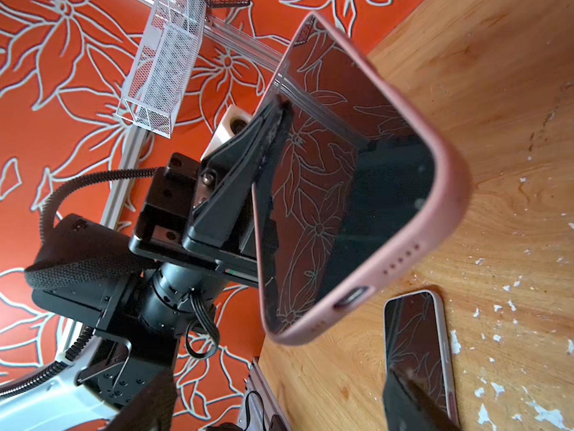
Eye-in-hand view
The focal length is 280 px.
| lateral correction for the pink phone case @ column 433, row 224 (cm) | right by 3 |
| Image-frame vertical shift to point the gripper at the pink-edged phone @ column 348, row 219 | up |
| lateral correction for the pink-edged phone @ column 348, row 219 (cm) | right by 2 |
